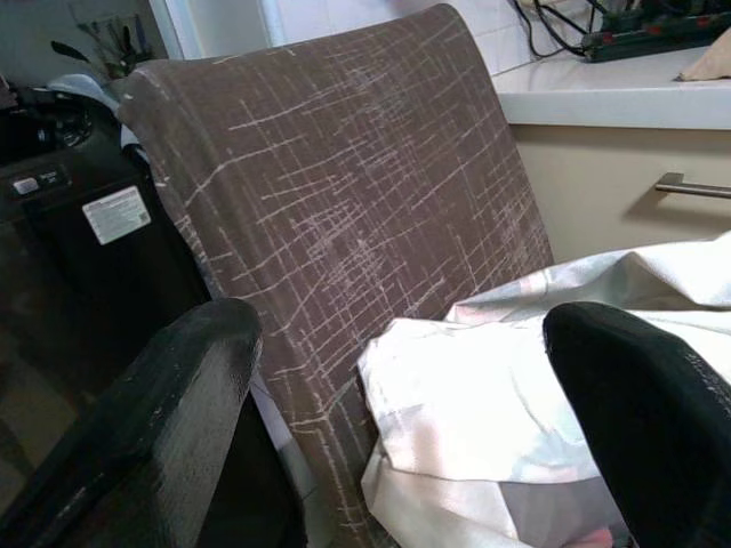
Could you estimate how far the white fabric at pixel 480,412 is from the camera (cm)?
31.2
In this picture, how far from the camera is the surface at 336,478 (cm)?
36.3
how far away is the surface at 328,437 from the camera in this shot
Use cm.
35.2
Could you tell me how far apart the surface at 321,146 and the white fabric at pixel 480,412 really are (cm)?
23.2
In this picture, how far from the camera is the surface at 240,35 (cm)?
43.5
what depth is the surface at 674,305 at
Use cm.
35.4
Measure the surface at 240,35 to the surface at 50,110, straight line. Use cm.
36.7
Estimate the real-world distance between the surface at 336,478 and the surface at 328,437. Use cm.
3.8
